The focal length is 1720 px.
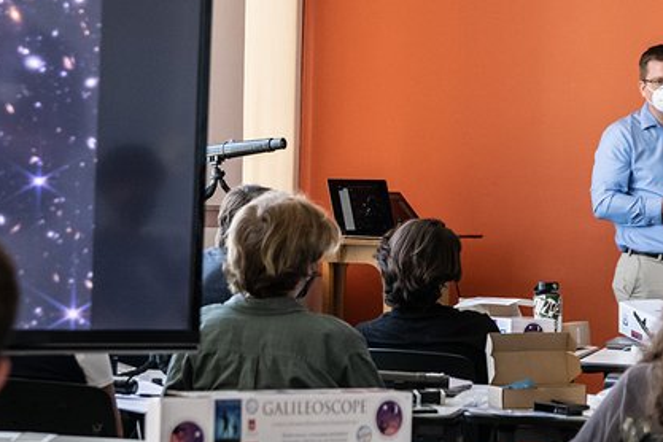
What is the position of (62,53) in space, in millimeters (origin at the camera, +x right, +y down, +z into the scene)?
(-495, -309, 3187)

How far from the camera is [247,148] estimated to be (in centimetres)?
598

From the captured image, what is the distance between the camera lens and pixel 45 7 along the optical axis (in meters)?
3.18

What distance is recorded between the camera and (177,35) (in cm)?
324

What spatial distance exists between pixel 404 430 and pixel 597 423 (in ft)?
1.61

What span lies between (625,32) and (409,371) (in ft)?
12.5

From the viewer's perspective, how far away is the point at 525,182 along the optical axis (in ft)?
28.9

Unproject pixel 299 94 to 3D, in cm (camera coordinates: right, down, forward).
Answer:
(-17, -67, 910)

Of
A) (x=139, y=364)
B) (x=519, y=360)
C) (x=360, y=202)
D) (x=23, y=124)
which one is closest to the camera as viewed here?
(x=23, y=124)

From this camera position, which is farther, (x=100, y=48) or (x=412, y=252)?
(x=412, y=252)

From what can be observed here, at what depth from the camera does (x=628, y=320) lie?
6.44 m

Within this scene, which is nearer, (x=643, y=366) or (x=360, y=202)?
(x=643, y=366)

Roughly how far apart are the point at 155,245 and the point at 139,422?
1.59 metres

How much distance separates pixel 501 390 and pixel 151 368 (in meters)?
1.44

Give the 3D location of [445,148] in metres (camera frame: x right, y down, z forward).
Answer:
(0.59, -0.37, 8.93)

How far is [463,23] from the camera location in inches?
349

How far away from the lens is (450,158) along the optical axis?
351 inches

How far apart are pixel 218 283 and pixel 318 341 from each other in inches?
43.9

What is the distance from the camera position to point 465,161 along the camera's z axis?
29.2ft

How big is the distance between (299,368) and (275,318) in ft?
0.46

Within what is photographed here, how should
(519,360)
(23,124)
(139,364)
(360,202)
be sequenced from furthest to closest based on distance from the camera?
(360,202)
(139,364)
(519,360)
(23,124)

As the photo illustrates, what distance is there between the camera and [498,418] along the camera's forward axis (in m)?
4.56

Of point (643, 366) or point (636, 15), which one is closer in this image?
point (643, 366)
